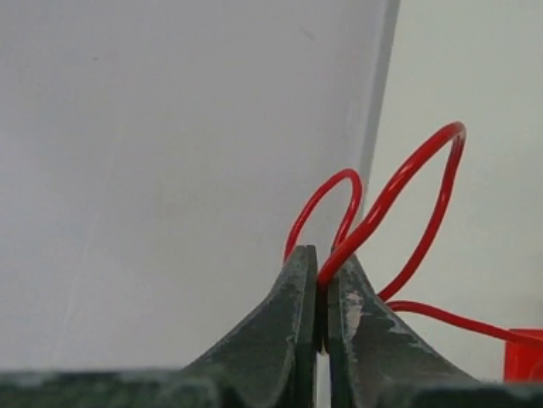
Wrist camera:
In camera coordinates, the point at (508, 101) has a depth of 19.0 inches.
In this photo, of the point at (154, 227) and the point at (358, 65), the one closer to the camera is the point at (154, 227).
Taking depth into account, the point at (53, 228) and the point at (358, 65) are 13.6 inches apart.
